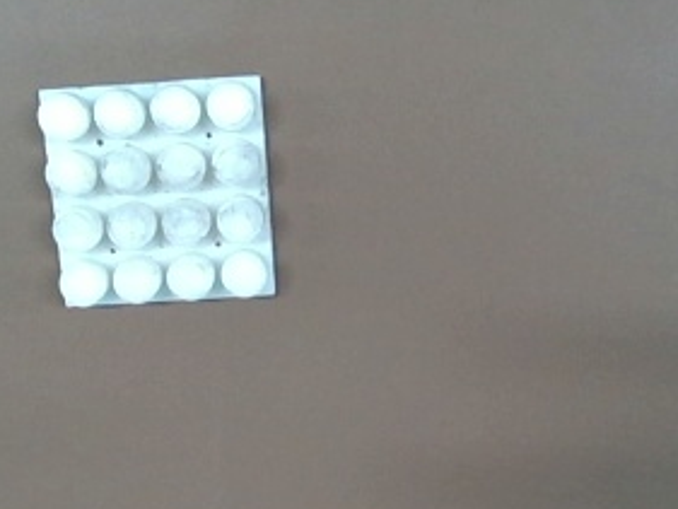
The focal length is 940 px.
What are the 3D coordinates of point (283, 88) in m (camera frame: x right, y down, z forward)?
(-0.032, -0.094, 0.548)

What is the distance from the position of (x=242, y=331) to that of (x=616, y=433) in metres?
0.240

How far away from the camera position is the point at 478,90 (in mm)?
549

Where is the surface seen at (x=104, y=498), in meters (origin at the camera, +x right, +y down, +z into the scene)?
(-0.150, 0.156, 0.580)

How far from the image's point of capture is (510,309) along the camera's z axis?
1.860ft

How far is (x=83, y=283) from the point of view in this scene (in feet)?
1.812

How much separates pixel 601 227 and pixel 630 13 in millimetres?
121

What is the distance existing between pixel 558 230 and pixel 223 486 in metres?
0.259

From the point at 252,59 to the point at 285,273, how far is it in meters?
0.125

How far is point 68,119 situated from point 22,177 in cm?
5.0

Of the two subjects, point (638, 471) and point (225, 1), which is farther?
point (638, 471)

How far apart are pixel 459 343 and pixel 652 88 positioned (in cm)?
18.3

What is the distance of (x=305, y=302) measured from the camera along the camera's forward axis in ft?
1.854

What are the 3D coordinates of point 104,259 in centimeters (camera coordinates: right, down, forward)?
(-13.9, 0.3, 55.3)

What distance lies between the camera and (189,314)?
22.25 inches

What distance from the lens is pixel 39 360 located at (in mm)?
567

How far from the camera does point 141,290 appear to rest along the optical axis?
55.3cm

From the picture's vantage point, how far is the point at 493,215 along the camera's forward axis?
55.9 cm

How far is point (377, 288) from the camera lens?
0.564m
